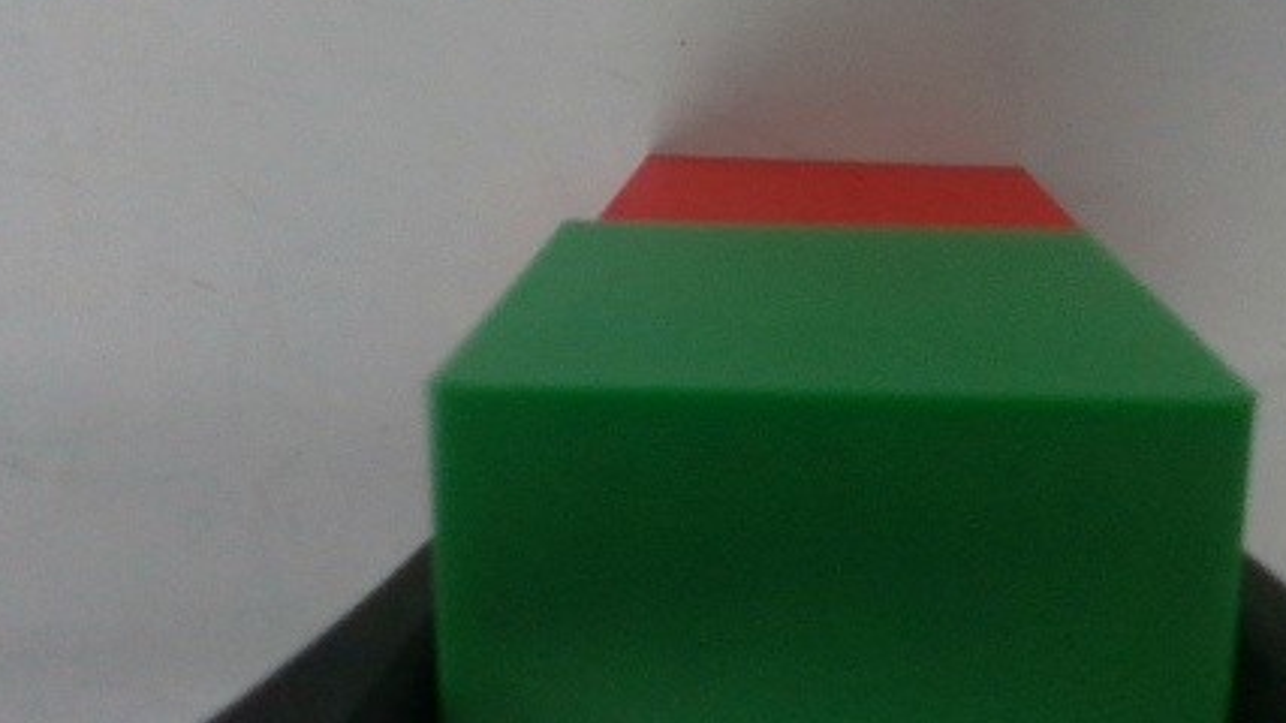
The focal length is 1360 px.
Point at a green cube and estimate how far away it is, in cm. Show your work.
Position in the image: (844, 456)
Endpoints: (438, 510), (1239, 510)
Size in pixels = 1239 - 438 = 801 px
True size ~ 5.2 cm
Depth = focal length * true size / size in pixels = 1360 * 5.2 / 801 = 8.8 cm
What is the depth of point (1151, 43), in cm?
17.3
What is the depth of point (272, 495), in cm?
18.8
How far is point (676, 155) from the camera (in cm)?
17.8
